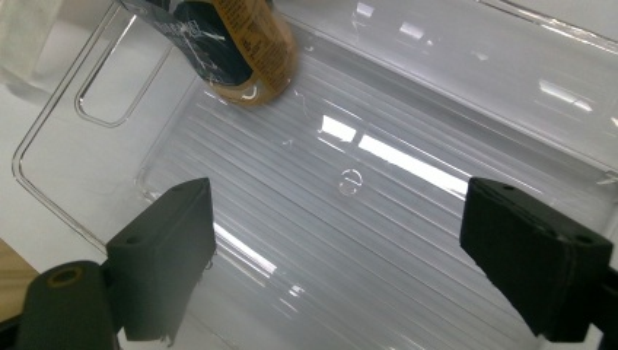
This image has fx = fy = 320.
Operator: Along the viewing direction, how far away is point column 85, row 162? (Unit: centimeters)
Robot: approx. 22.7 centimeters
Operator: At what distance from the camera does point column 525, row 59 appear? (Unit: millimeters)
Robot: approx. 186 millimeters
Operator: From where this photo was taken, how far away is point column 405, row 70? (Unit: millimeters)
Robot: approx. 195 millimeters
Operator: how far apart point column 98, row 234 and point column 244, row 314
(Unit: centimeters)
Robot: approx. 11.8 centimeters
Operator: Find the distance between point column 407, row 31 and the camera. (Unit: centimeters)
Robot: approx. 20.1 centimeters
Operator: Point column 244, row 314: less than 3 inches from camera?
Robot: nope
